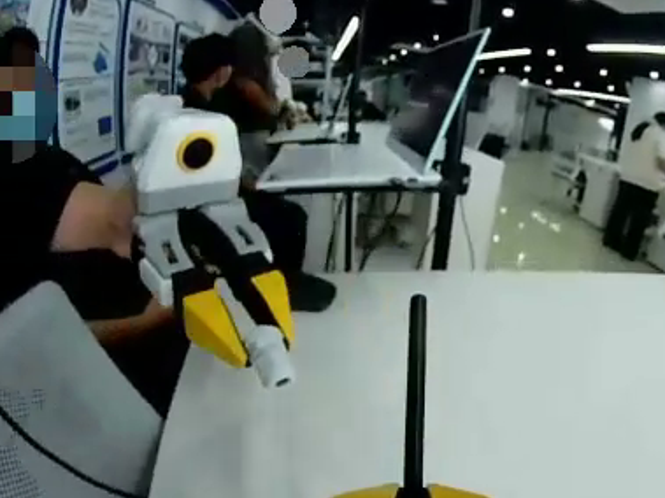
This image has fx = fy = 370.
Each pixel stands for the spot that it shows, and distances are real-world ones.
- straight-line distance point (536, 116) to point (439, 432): 603.5 centimetres
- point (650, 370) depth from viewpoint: 32.9 centimetres
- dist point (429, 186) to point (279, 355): 44.9 centimetres
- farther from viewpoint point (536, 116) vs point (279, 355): Point (536, 116)
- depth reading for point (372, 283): 54.0 centimetres
